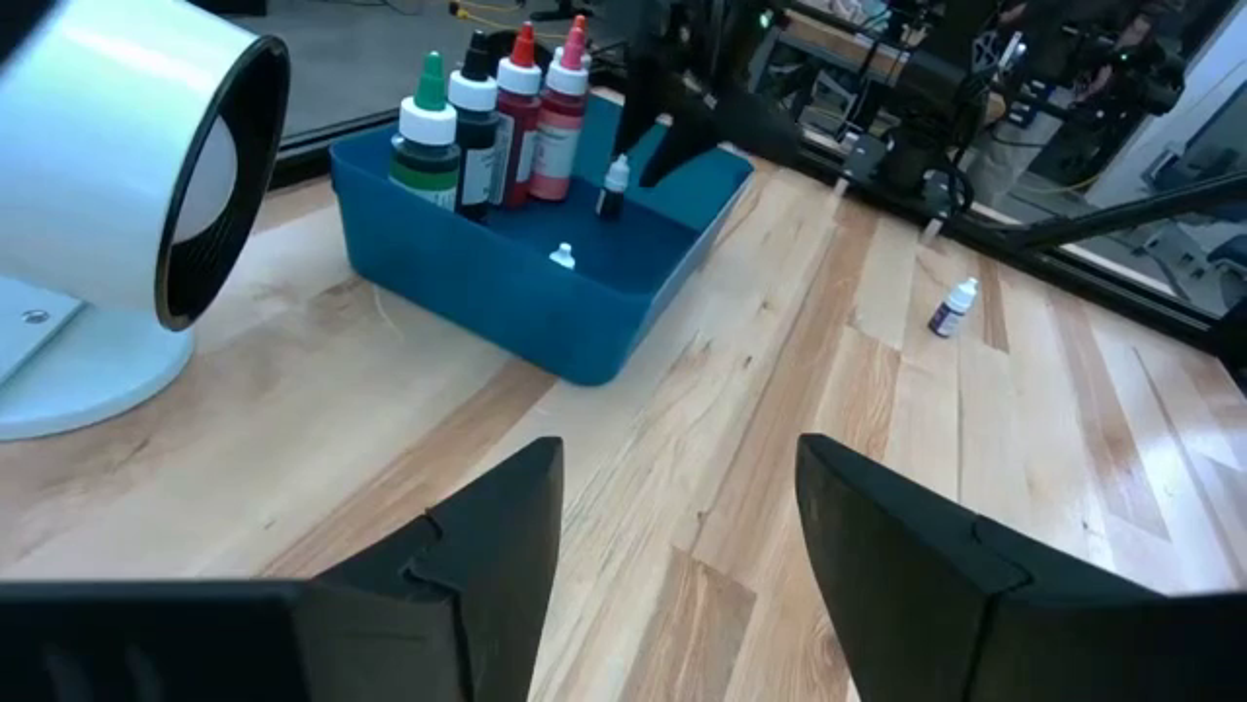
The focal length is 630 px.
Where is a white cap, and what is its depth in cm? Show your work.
Position in the image: (425, 127)
Opposite edges: (400, 117), (454, 128)
Size in the image = √((454 - 400)² + (128 - 117)²) = 55 px
True size ≈ 2.6 cm
Depth = focal length · true size / size in the image = 630 · 2.6 / 55 = 29.8 cm
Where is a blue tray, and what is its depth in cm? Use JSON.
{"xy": [569, 318], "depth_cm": 30.7}
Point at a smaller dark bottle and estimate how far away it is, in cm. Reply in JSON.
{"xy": [474, 88], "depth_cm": 36.0}
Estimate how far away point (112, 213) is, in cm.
17.5
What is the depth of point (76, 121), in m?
0.17
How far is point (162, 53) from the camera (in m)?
0.18
